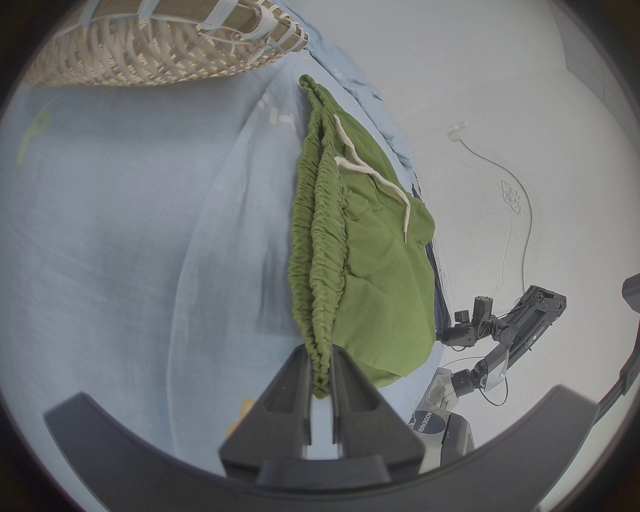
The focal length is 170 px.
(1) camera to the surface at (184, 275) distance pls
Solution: 67 millimetres
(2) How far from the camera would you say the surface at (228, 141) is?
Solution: 96 millimetres
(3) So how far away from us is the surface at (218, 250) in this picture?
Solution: 82 millimetres
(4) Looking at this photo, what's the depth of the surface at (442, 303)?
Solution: 548 millimetres
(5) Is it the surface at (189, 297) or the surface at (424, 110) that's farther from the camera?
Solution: the surface at (424, 110)
